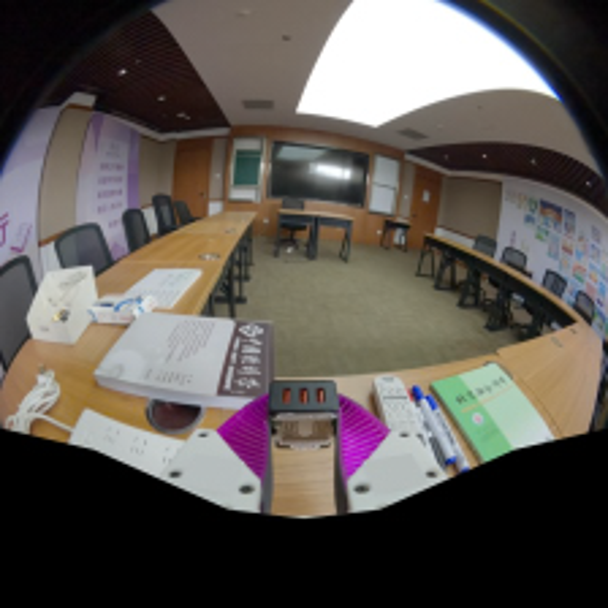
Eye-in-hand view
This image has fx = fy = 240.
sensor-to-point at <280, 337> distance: 1.74 m
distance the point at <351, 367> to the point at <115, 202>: 4.08 m
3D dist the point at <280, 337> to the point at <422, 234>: 5.98 m
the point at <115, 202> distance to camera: 2.59 m
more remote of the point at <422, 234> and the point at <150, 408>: the point at <422, 234>
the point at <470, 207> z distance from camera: 4.61 m
